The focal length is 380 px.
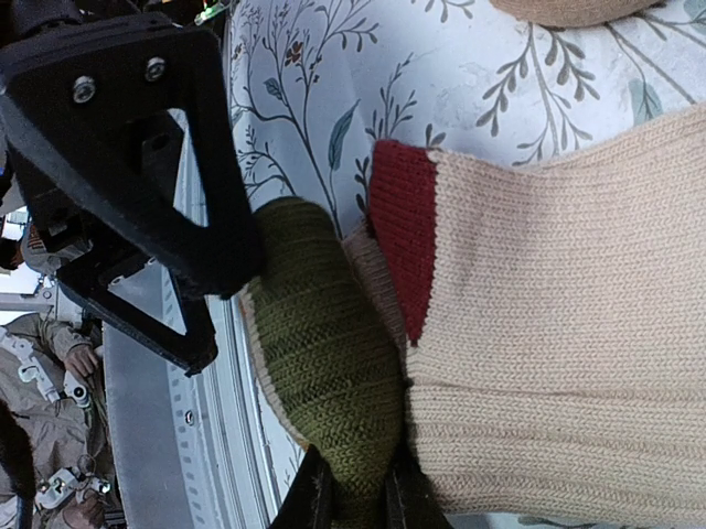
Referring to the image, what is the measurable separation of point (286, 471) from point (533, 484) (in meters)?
0.110

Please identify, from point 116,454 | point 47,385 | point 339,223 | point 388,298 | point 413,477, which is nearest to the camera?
point 413,477

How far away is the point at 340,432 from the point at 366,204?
7.5 cm

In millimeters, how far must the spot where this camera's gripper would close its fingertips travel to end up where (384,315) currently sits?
39

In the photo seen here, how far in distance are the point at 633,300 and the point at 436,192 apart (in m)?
0.048

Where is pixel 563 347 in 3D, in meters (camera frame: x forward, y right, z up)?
(0.069, 0.043, -0.018)

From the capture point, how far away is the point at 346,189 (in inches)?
5.22

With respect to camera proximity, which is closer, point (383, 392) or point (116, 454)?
point (383, 392)

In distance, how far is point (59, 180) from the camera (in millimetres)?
66

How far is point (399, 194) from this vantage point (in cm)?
8.1

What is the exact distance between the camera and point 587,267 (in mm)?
69

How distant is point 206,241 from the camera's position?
8.0 cm

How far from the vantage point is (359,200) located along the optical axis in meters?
0.128

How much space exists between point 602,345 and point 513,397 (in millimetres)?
22

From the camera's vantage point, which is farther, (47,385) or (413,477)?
(47,385)

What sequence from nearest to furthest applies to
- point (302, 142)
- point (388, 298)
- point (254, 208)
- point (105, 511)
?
point (388, 298)
point (302, 142)
point (254, 208)
point (105, 511)

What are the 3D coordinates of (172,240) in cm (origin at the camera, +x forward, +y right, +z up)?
(7.5, -3.9, 0.5)

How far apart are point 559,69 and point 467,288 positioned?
2.50 inches

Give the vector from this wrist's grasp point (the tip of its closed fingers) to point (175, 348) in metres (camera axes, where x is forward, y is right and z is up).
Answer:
(0.037, -0.070, 0.019)

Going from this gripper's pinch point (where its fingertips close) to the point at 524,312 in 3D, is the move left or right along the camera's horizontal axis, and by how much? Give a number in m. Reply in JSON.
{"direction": "right", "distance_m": 0.035}

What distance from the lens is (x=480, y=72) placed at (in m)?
0.097

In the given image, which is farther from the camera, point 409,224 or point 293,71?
point 293,71

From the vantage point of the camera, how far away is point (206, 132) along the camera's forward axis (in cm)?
8.8

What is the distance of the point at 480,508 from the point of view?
68 mm

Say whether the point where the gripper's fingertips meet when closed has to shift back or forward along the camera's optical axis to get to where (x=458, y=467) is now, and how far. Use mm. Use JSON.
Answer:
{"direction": "back", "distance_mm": 22}

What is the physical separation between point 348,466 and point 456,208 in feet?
0.190

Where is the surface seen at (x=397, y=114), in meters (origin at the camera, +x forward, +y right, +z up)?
(0.119, 0.014, 0.050)
